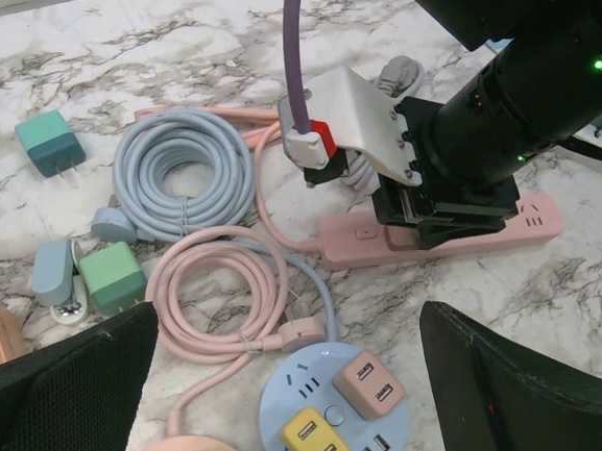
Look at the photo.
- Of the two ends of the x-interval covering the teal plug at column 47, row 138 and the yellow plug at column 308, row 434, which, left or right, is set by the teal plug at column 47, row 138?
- Left
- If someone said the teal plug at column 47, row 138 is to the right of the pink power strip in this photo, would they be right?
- No
